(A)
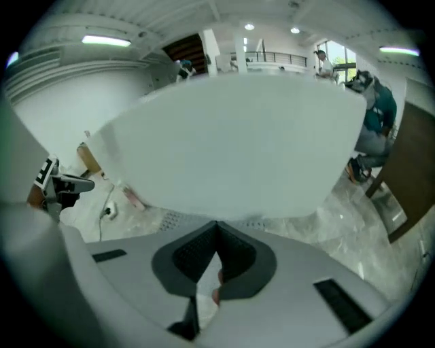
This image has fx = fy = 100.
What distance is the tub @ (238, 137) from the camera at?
11.5 inches
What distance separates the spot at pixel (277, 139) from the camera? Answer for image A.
10.7 inches
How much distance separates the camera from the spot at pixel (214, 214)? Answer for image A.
21.5 inches
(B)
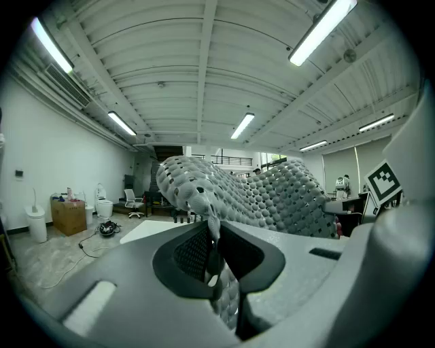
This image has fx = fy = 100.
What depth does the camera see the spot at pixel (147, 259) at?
2.6 inches
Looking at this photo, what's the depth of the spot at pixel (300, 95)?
54.1 inches
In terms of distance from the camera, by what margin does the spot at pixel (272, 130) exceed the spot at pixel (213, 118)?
17.7 inches
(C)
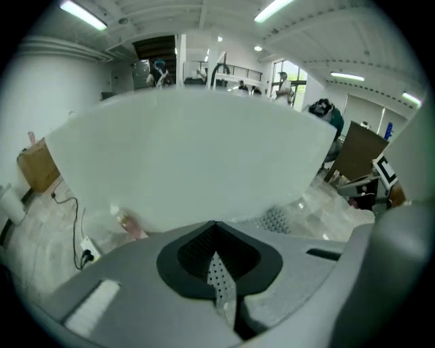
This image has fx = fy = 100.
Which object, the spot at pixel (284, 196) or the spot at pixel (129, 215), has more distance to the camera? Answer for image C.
The spot at pixel (284, 196)
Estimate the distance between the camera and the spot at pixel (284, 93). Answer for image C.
76.7 inches
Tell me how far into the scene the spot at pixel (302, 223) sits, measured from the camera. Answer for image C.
21.1 inches
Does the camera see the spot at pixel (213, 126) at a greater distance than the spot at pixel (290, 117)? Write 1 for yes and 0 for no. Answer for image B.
1
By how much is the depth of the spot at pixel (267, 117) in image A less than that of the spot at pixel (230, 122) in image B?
95.8 inches
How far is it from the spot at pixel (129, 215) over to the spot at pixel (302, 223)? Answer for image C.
39.1 inches
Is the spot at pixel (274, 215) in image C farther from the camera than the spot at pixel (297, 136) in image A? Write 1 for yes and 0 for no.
1
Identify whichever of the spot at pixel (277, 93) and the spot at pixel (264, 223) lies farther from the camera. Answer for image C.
The spot at pixel (277, 93)
